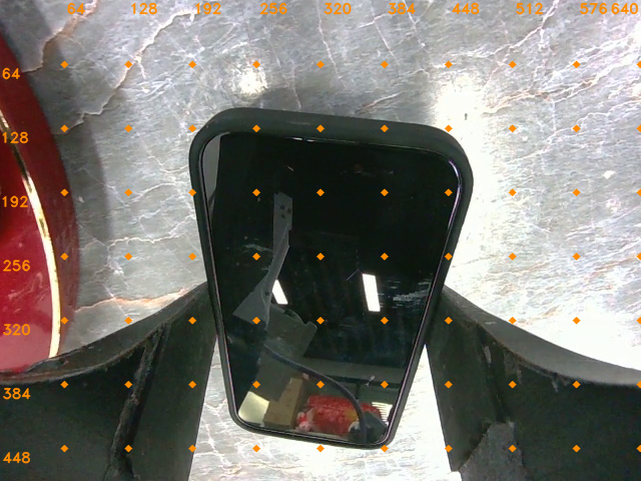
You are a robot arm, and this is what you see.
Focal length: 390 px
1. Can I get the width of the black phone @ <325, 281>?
72 millimetres
